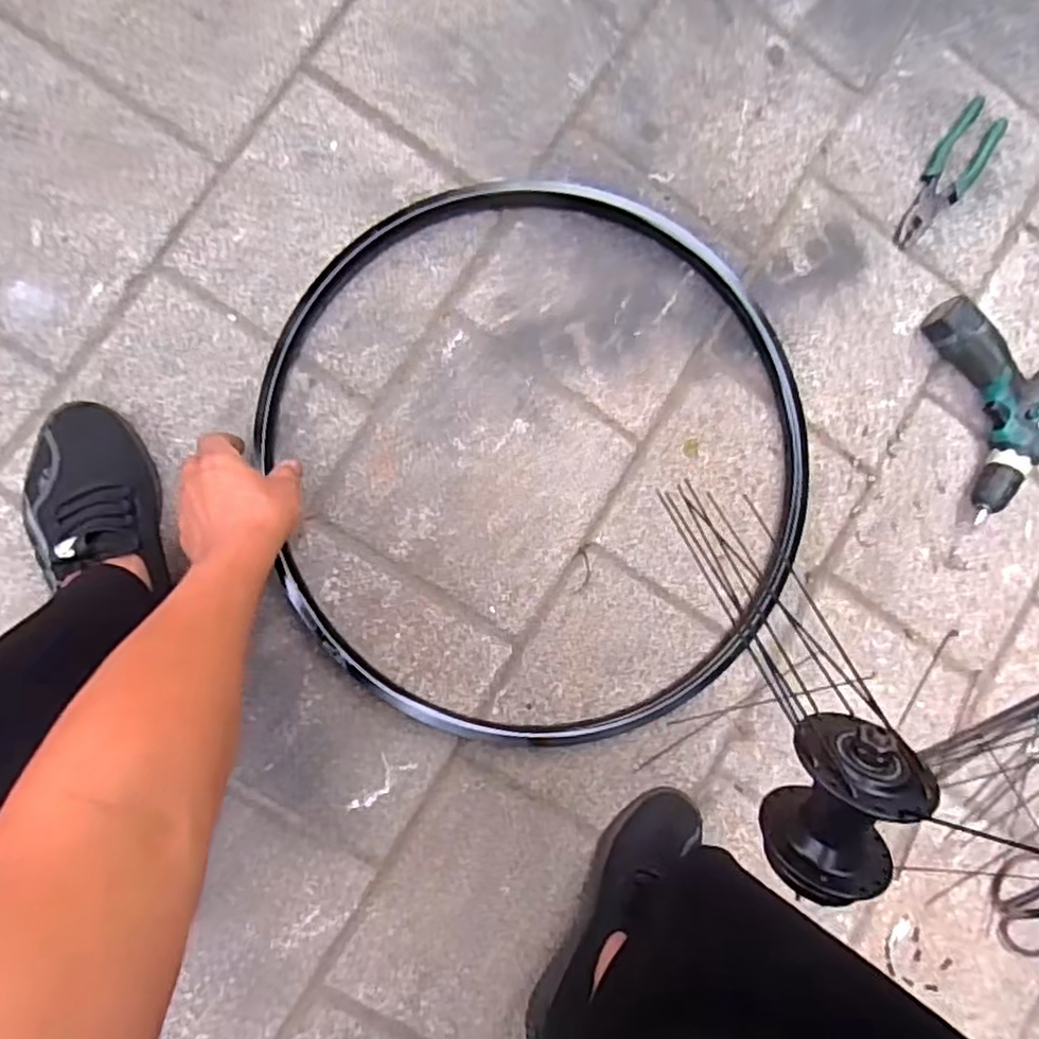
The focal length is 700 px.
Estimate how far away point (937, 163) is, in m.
0.808
